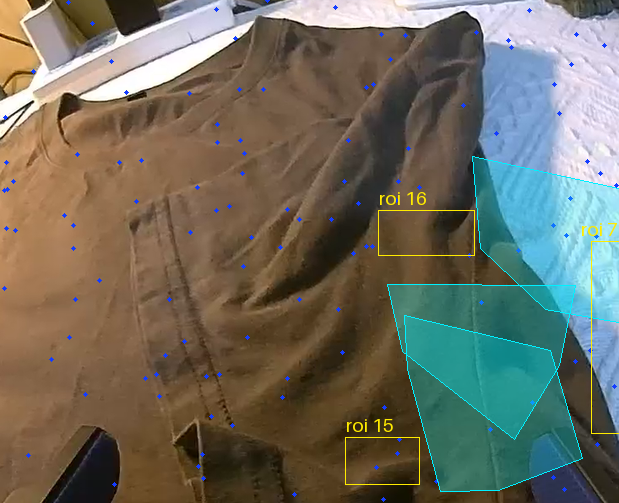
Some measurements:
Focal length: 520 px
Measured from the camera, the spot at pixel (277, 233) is 19.7 centimetres away.
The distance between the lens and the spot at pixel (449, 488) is 11.1 centimetres.
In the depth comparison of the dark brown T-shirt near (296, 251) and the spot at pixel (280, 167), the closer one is the dark brown T-shirt near (296, 251).
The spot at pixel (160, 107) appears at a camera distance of 30.3 centimetres.
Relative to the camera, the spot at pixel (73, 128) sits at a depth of 32.9 centimetres.
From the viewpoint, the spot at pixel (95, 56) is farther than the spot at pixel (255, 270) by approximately 20.1 centimetres.
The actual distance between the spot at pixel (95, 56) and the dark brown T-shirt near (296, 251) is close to 31.7 centimetres.
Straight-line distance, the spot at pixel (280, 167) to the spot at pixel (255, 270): 5.7 centimetres.
